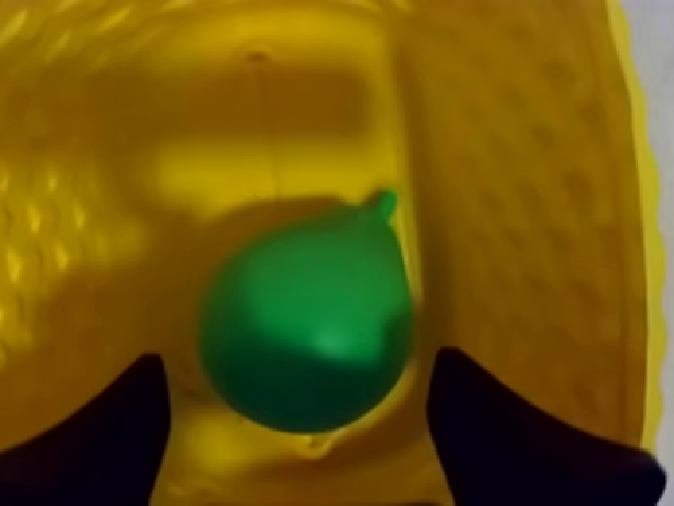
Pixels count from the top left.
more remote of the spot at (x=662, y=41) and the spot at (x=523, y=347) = The spot at (x=662, y=41)
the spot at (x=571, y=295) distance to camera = 12.6 cm
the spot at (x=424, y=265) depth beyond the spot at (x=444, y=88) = 3.3 cm
